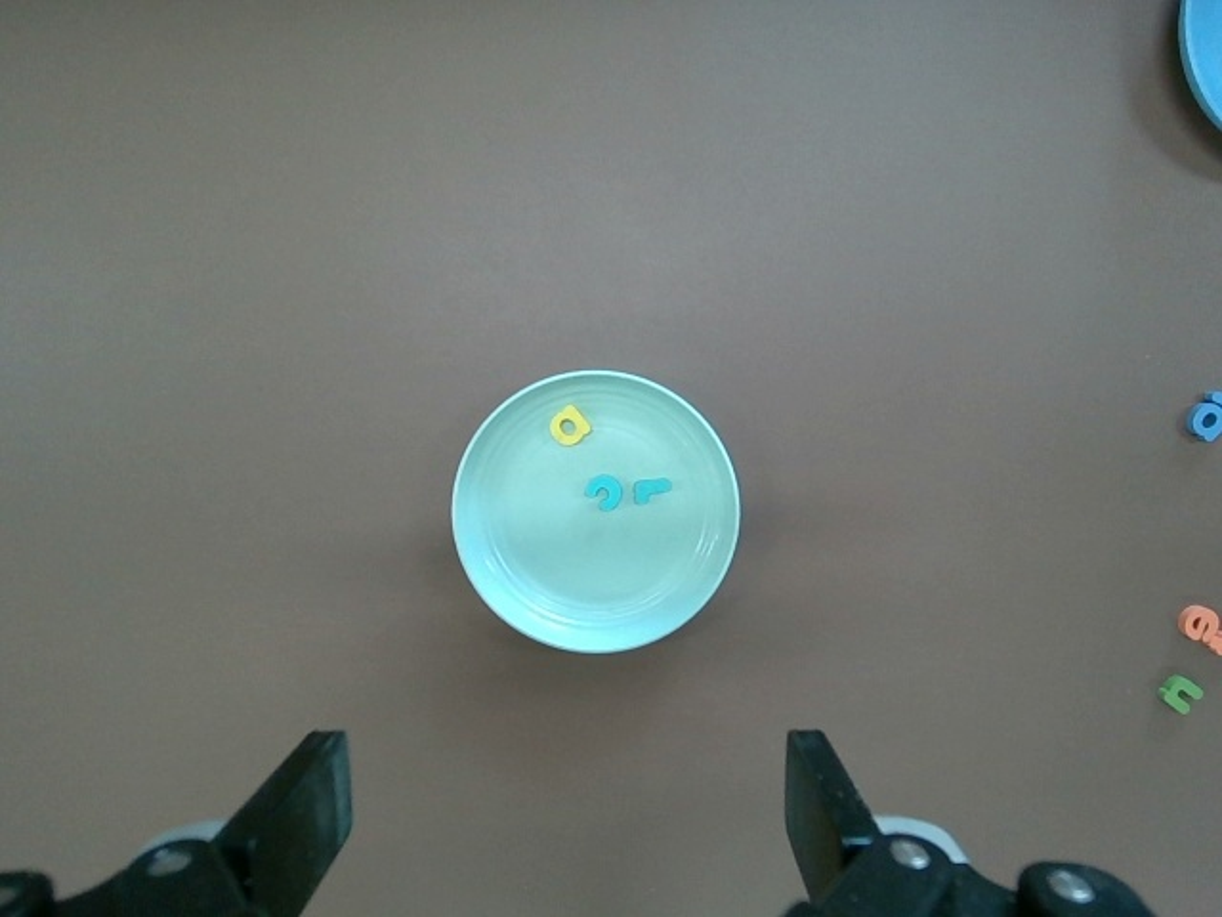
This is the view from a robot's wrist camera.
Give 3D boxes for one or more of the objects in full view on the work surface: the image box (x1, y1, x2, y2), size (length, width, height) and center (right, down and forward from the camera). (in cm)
1. blue plate: [453, 371, 739, 653], [19.2, 19.1, 2.2], [-1.0, 3.8, 52.2] cm

